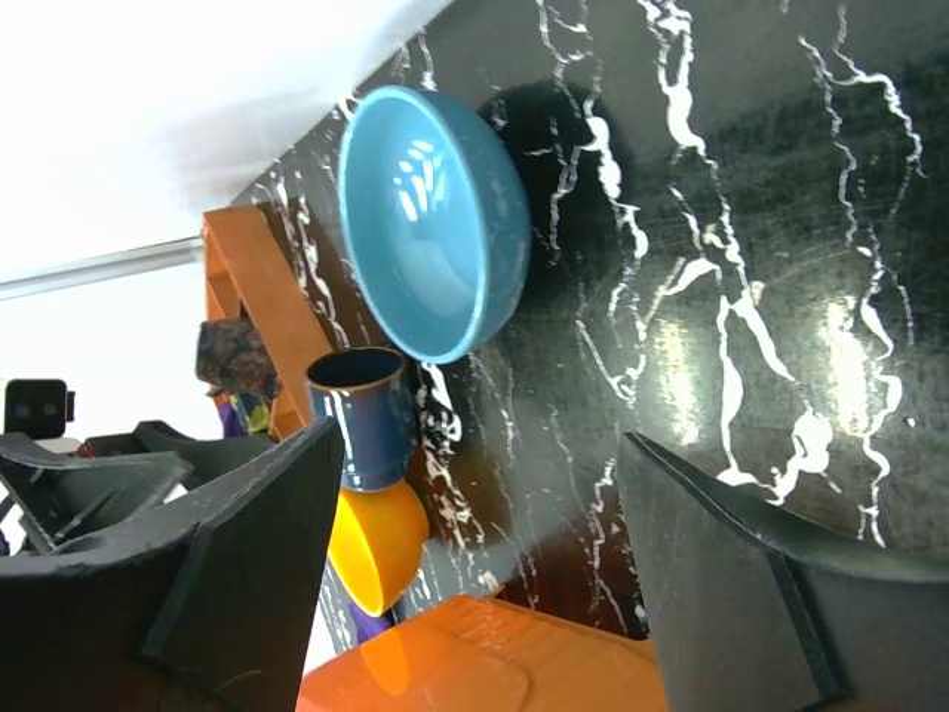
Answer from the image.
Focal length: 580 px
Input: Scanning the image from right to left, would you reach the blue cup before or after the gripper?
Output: After
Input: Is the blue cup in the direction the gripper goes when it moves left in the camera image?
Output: Yes
